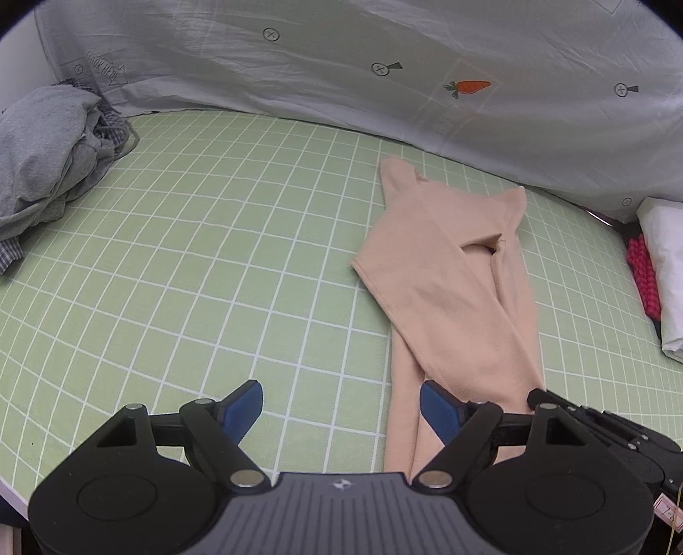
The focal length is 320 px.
From where the picture was taken, the green grid bed sheet located at column 214, row 239 is about 335 millimeters away.
The estimated distance from the surface at column 418, row 294 to the green grid bed sheet located at column 214, row 239 is 233 millimeters.
The scene depth at the surface at column 115, row 337 is 259 millimeters.
